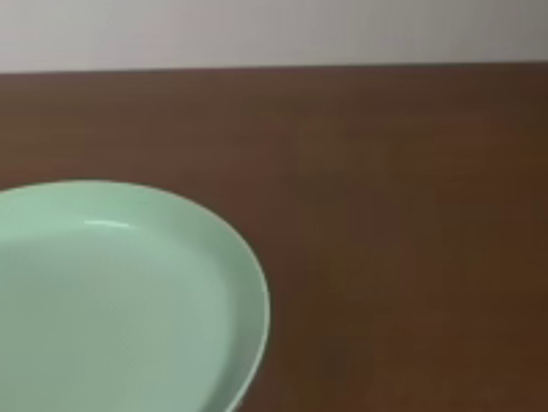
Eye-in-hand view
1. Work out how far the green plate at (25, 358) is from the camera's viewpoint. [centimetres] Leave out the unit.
34.2
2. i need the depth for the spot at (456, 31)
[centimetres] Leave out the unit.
64.3
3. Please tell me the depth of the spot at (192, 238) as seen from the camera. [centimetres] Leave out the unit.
38.0
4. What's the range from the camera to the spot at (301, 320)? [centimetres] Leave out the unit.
39.2
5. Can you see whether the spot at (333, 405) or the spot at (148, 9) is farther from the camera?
spot at (148, 9)
